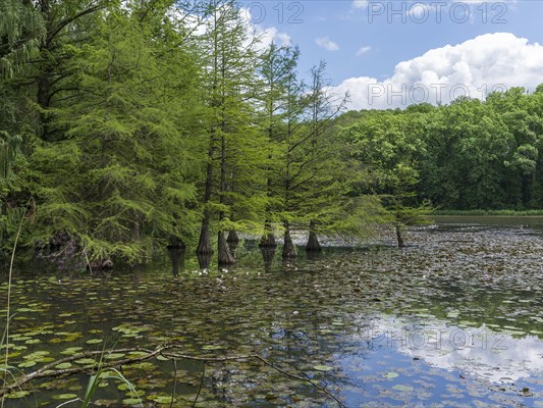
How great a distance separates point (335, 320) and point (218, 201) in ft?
33.0

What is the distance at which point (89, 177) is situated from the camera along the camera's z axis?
13.3 metres

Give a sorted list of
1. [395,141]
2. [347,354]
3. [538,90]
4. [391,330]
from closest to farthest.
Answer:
[347,354] → [391,330] → [395,141] → [538,90]

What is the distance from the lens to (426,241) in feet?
77.5

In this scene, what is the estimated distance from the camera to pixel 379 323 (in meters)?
7.06

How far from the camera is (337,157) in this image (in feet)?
64.6

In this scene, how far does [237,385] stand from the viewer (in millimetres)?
4522

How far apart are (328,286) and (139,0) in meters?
12.6

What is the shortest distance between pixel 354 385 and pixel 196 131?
12.3 m

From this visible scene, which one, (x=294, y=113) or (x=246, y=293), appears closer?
(x=246, y=293)

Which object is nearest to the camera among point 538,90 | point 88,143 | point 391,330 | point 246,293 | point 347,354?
point 347,354

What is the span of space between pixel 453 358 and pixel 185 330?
11.5 feet

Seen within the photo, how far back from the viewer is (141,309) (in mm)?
7787

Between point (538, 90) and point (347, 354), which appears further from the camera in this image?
point (538, 90)

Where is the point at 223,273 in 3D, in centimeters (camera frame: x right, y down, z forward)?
(-133, 193, 1254)

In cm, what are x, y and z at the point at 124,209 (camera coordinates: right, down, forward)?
(-408, 16, 1257)

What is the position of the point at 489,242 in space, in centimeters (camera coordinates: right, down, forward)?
(1050, 184, 2206)

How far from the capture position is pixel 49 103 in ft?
50.2

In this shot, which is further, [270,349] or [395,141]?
[395,141]

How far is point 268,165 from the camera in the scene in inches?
719

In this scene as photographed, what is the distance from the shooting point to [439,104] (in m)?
72.8

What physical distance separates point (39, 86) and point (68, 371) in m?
15.4

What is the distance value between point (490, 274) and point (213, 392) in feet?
32.3
